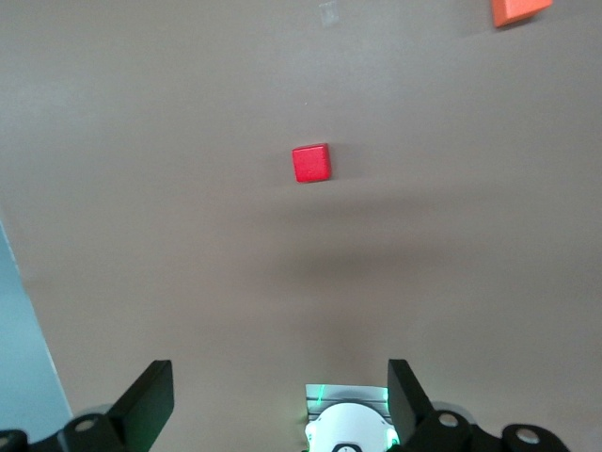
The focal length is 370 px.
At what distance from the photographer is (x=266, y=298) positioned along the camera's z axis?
2.213 ft

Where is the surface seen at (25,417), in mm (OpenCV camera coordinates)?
(-683, 460, 890)

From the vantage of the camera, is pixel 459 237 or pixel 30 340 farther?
pixel 30 340

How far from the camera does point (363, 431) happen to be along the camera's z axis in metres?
0.660

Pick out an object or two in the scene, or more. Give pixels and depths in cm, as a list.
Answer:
- red block (310, 162): 53.9 cm

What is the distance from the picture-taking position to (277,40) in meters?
0.537

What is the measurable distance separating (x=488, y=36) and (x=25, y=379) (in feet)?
3.768

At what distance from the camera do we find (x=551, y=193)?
541 millimetres

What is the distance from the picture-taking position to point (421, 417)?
11.3 centimetres

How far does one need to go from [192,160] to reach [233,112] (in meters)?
0.110

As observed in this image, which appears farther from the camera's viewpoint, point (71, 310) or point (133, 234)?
point (71, 310)

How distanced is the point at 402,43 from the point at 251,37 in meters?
0.220

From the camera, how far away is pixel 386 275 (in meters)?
0.623

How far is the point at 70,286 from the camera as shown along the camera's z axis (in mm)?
742

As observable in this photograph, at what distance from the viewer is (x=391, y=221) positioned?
1.946 feet

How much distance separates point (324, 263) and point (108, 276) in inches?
17.03

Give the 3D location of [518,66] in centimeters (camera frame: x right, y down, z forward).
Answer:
(29.6, -22.6, 49.8)

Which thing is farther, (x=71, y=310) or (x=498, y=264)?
(x=71, y=310)
